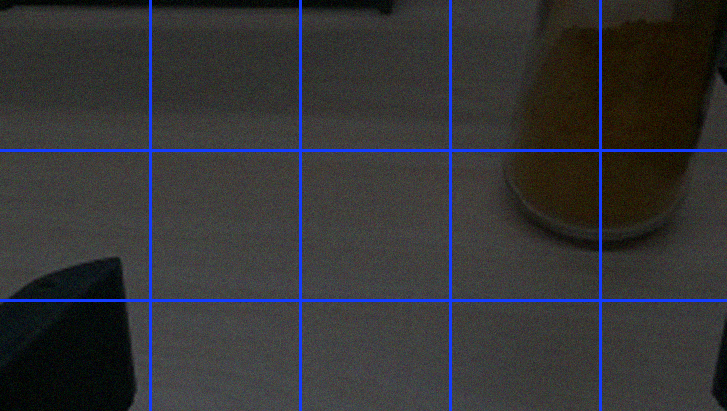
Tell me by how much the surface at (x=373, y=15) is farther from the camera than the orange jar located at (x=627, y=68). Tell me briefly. Roughly 20.3 centimetres farther from the camera.
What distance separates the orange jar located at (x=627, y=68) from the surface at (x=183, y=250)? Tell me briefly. Close to 14.9 centimetres.
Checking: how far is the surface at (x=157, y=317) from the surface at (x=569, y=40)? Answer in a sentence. I get 14.4 centimetres.
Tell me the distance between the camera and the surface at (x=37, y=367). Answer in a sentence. I'd estimate 6.5 centimetres.
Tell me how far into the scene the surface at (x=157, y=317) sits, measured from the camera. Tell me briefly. Maybe 18.4 centimetres.
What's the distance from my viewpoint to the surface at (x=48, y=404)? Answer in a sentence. It's about 6.6 centimetres away.
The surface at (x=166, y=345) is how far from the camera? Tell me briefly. Roughly 17.5 centimetres.
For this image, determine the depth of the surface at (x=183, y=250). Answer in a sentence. Its depth is about 20.8 centimetres.
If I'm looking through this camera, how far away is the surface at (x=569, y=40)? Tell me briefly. Roughly 16.9 centimetres from the viewpoint.
